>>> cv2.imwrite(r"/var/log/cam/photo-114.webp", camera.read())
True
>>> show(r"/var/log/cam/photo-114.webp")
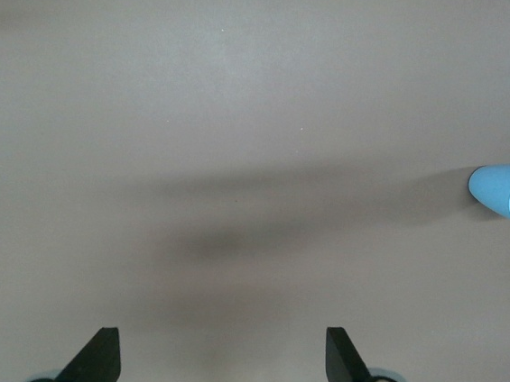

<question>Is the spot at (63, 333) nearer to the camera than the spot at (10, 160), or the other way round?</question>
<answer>the spot at (10, 160)</answer>
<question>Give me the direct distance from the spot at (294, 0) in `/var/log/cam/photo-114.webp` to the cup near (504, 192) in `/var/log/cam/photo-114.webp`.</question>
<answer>38.1 centimetres</answer>
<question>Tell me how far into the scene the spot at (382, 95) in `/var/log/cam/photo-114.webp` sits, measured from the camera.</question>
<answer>51.6 centimetres</answer>
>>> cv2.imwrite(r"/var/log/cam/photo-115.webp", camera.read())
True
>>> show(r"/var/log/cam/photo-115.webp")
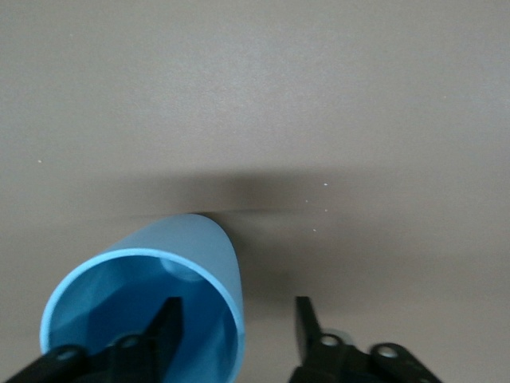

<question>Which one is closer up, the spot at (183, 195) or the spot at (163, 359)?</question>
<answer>the spot at (163, 359)</answer>
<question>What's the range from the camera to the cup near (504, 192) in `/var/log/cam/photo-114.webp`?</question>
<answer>47.1 centimetres</answer>
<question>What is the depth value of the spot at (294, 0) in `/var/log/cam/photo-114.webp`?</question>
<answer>47.9 centimetres</answer>
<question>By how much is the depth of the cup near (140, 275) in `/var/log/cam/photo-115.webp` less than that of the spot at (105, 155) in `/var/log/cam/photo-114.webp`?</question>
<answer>31.3 centimetres</answer>
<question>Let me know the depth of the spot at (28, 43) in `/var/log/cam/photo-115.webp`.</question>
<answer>19.2 centimetres</answer>
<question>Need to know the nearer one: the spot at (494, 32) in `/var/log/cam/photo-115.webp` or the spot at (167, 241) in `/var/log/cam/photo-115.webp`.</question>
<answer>the spot at (167, 241) in `/var/log/cam/photo-115.webp`</answer>
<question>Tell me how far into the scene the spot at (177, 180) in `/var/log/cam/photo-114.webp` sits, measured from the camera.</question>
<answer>53.1 centimetres</answer>
